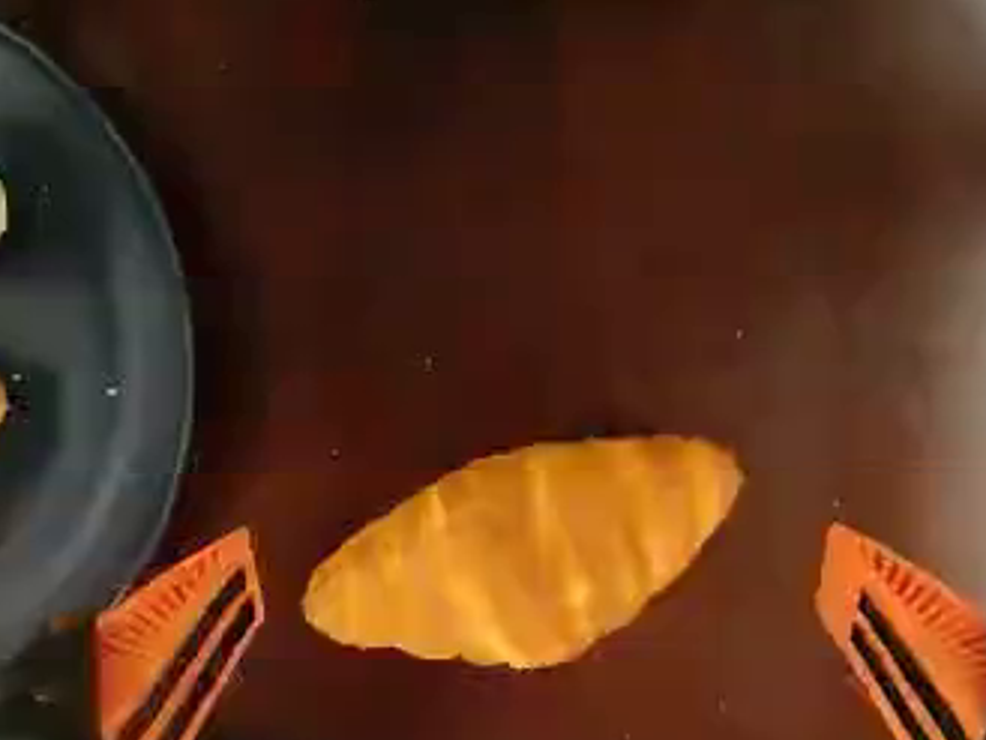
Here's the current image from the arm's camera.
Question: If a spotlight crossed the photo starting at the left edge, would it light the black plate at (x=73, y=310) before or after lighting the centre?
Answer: before

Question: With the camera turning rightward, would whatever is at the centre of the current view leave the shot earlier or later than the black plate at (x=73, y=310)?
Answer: later

